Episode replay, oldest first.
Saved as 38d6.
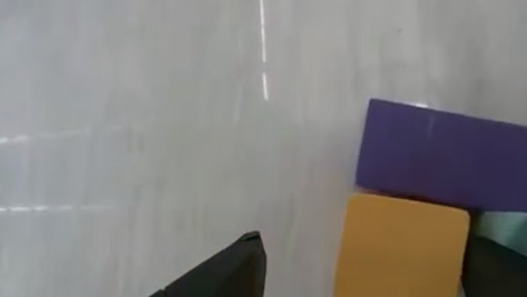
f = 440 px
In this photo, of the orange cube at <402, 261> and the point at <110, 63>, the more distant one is the point at <110, 63>.
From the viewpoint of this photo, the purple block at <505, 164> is 0.109 meters away.
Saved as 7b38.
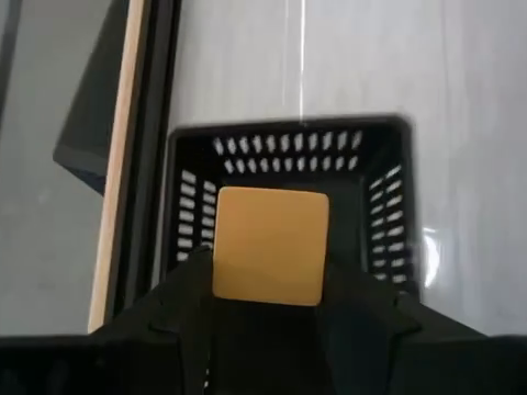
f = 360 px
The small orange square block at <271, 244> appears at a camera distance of 0.098 meters.
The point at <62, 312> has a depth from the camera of 1.102 meters.
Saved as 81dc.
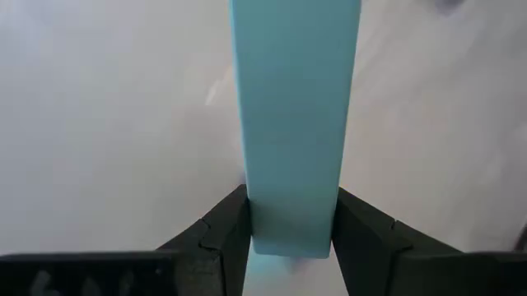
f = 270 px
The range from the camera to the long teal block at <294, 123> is 0.078 meters.
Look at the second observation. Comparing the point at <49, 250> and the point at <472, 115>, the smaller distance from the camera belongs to the point at <472, 115>.
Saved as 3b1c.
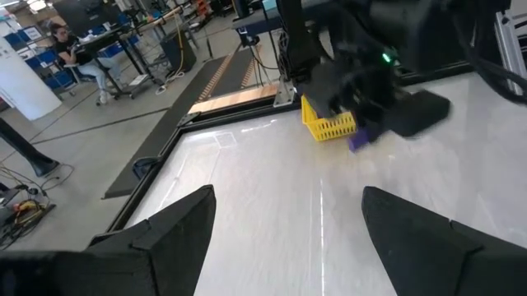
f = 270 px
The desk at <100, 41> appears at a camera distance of 3.880 meters.
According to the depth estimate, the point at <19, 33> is 4.547 meters from the camera.
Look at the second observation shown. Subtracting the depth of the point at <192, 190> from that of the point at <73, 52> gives 1.101 meters.
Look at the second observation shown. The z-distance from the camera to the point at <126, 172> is 0.185 meters.
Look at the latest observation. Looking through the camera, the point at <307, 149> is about 0.521 meters away.
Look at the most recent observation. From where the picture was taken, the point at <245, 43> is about 1.104 meters away.
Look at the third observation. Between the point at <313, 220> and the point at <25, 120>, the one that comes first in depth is the point at <313, 220>.
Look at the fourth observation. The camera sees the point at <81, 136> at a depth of 3.797 meters.
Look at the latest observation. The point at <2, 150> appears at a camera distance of 3.817 meters.
